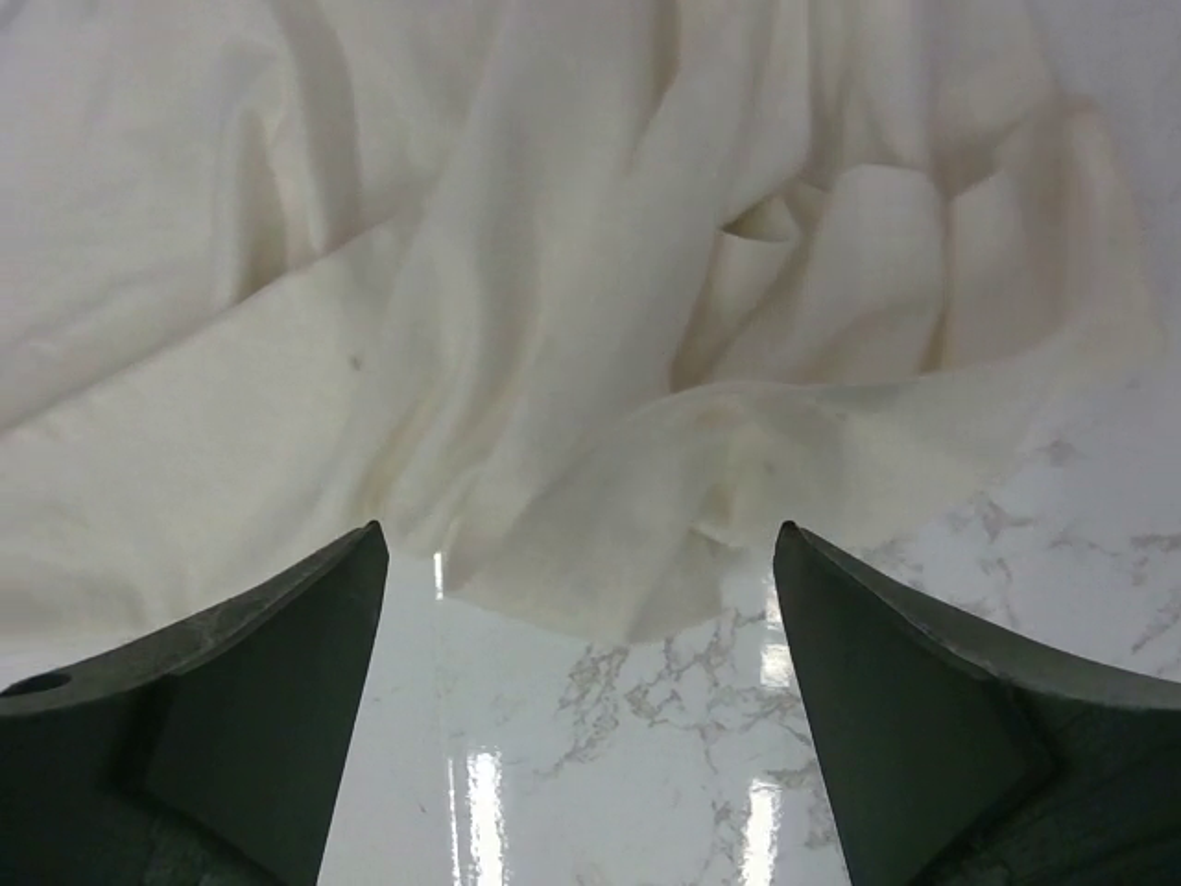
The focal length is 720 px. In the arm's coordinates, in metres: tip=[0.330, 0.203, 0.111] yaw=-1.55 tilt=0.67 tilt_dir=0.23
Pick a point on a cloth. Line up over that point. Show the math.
Cloth: at (584, 294)
Spot straight below the gripper: (627, 445)
Error right in the picture ≈ -0.013 m
Error up in the picture ≈ 0.050 m
Picture right, in the arm's axes = (cos(yaw), sin(yaw)) = (cos(-1.55), sin(-1.55)) = (0.021, -1.000)
Picture up, in the arm's axes = (-sin(yaw), cos(yaw)) = (1.000, 0.021)
Move = error right × picture right + error up × picture up = -0.013 × (0.021, -1.000) + 0.050 × (1.000, 0.021) = (0.050, 0.014) m
New position = tip + move = (0.330, 0.203) + (0.050, 0.014) = (0.380, 0.217) m
Distance to move = √(0.050² + 0.014²) = 0.052 m
Lined up before the move (within 0.02 m)? 0.052 ≥ 0.02, so no
